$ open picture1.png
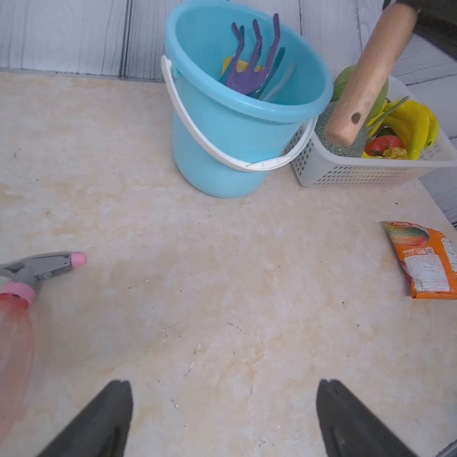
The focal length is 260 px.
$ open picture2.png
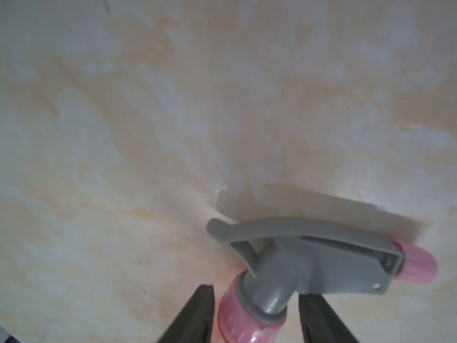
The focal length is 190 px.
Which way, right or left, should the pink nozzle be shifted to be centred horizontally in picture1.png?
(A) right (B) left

A

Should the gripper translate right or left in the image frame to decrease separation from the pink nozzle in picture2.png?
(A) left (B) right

B

